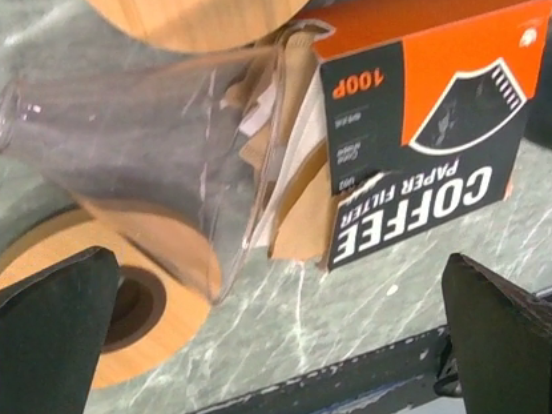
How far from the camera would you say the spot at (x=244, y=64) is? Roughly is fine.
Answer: Around 27 cm.
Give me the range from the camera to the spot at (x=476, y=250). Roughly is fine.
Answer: Around 49 cm.
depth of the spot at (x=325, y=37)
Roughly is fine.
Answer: Around 25 cm.
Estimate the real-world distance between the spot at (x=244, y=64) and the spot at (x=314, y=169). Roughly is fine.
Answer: Around 6 cm.
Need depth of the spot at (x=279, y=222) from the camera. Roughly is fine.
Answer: Around 29 cm.
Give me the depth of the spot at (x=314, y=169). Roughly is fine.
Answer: Around 27 cm.
